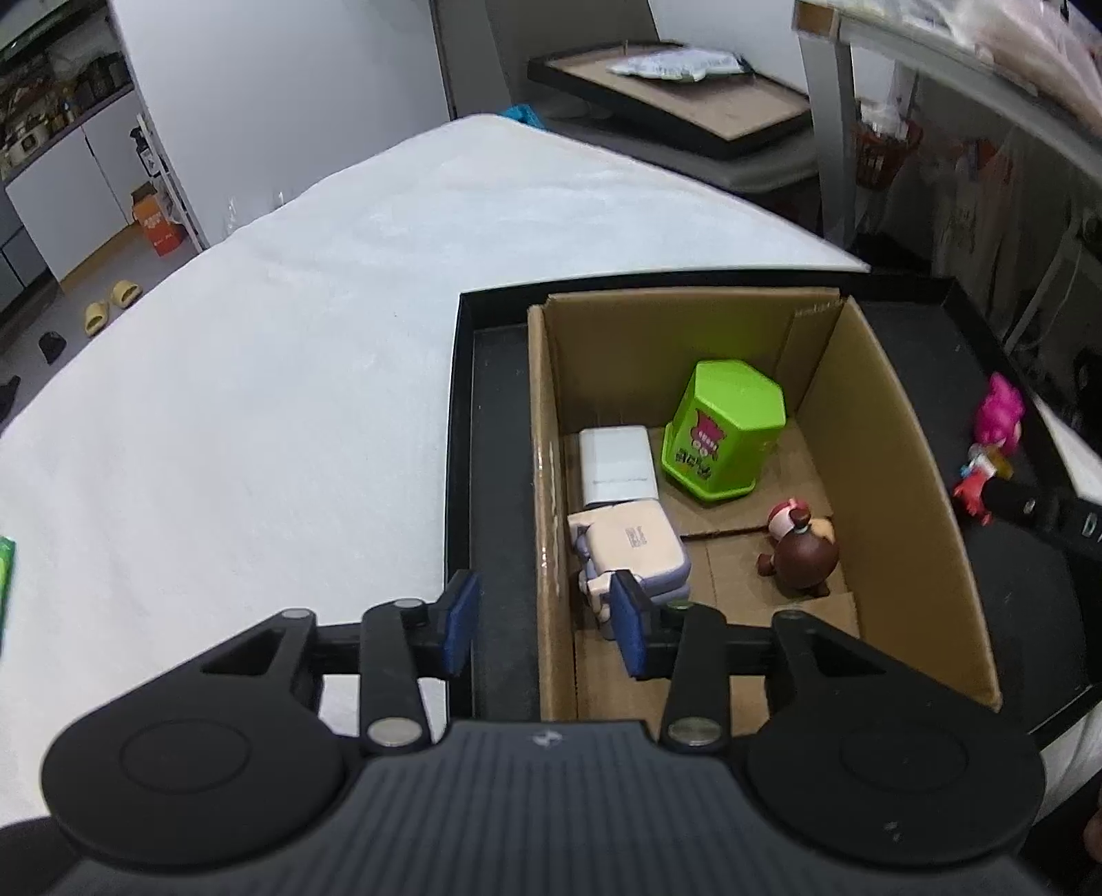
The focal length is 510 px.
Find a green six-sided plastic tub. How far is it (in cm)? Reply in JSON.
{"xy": [724, 428], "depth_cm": 21.5}
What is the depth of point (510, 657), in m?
0.23
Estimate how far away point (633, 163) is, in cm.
47.5
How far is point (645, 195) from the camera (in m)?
0.44
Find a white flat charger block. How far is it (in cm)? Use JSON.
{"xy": [615, 466], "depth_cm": 24.3}
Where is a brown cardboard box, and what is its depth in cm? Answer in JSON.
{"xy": [548, 483], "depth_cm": 16.1}
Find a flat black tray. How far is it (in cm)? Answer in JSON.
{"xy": [459, 442], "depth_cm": 27.4}
